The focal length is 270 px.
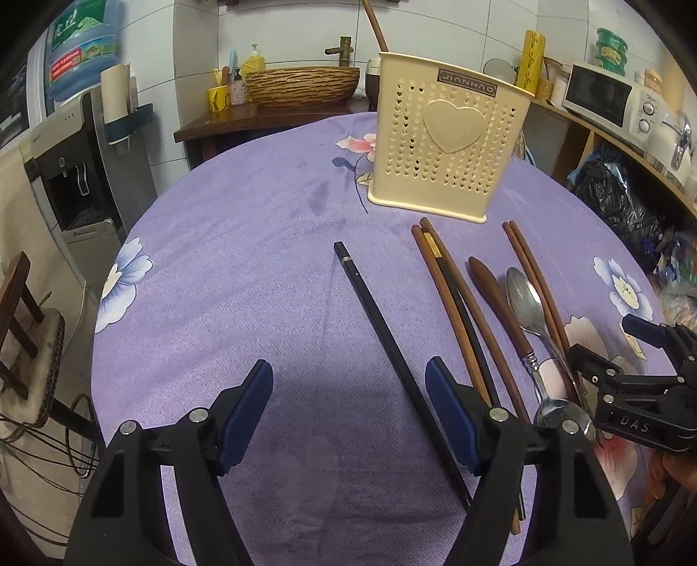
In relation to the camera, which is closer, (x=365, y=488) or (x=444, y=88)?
(x=365, y=488)

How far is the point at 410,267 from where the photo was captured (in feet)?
0.664

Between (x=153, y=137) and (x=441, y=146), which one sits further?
(x=153, y=137)

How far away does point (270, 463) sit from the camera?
0.107m

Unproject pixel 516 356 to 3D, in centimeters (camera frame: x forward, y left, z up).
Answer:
(15.4, -11.5, -4.4)

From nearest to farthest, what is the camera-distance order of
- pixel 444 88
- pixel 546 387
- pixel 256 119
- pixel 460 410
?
1. pixel 460 410
2. pixel 546 387
3. pixel 444 88
4. pixel 256 119

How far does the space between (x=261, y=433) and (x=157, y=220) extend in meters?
0.251

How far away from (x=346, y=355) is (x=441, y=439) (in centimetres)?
7.1

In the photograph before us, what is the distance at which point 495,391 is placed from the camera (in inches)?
5.29

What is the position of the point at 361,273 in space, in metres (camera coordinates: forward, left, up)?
(0.194, -0.009, 0.014)

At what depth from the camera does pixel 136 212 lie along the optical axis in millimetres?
656

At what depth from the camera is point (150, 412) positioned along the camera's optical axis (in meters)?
0.111

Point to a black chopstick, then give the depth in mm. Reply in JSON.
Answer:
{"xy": [392, 356], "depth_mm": 149}

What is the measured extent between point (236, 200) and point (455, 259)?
226mm

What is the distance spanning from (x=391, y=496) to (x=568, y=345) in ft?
0.573

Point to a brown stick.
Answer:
[374,26]

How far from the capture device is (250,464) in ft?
0.342

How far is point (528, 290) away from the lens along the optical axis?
0.567ft

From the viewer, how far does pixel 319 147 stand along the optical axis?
0.368 metres

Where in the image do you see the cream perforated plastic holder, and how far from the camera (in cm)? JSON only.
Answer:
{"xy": [444, 144], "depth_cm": 20.2}
